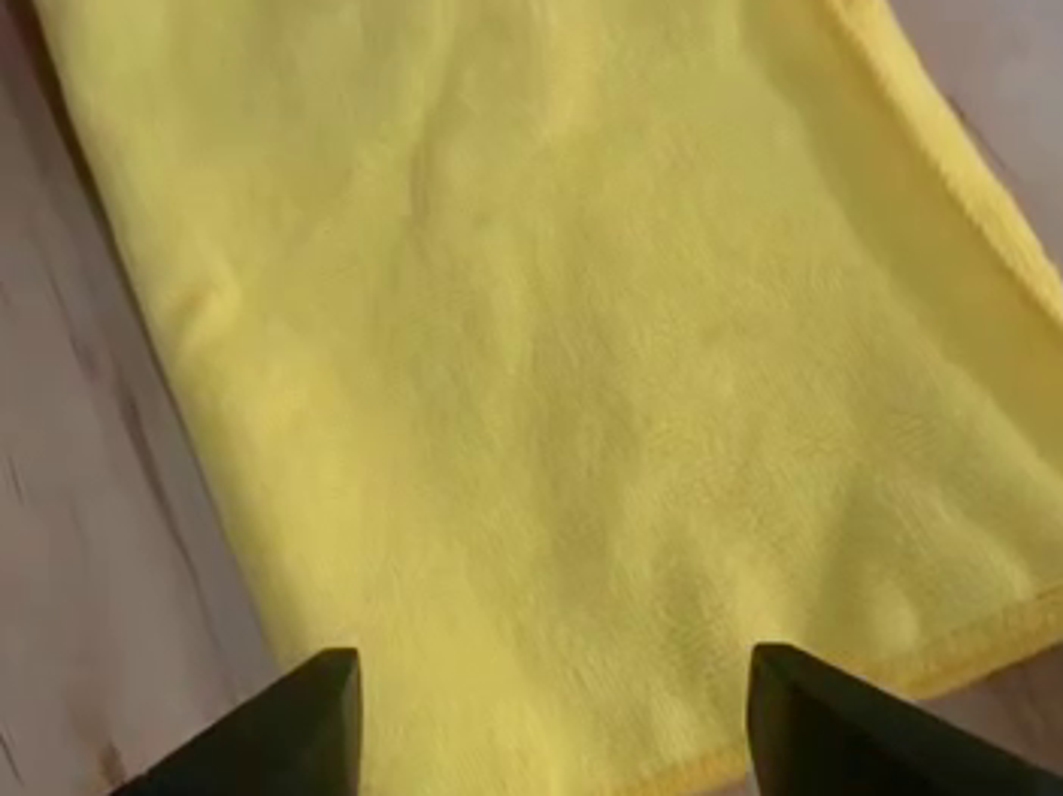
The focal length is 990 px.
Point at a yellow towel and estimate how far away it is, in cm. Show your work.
Position in the image: (652, 398)
Edges: (200, 457), (959, 129)
Size in the image = √((959 − 200)² + (457 − 129)²) = 827 px
Physical size ≈ 19.6 cm
Distance = focal length × physical size / size in the image = 990 × 19.6 / 827 = 23.5 cm
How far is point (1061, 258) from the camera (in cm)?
21.7
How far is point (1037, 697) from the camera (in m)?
0.199
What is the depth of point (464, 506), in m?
0.230
